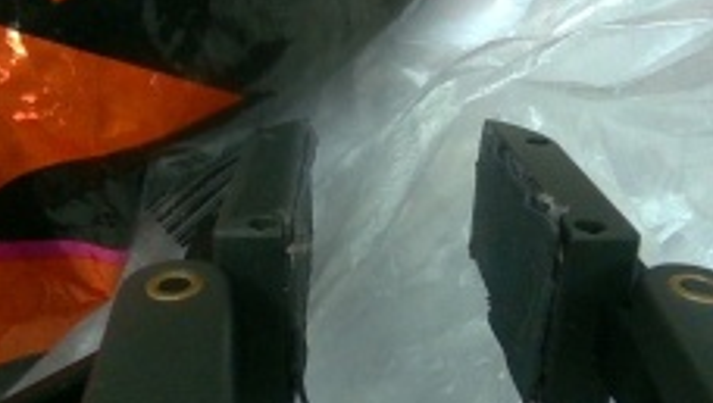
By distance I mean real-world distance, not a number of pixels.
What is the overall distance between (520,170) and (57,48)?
0.066 meters

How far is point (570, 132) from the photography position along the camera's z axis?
0.140 m

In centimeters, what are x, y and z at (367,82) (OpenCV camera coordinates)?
(0.2, -2.6, 14.9)

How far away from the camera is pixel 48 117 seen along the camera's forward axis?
95mm

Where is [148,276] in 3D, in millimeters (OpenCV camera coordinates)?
(-22, 8, 71)

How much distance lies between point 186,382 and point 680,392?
0.043 metres

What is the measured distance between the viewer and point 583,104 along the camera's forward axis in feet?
0.471

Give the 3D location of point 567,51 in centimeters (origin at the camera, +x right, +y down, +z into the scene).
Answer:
(4.7, -3.3, 15.0)

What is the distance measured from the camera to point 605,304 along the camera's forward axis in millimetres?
76

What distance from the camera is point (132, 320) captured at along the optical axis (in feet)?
0.212

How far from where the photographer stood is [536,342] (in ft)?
0.267

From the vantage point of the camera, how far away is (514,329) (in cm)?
8.8

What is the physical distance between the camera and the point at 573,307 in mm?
77

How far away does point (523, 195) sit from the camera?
86 millimetres
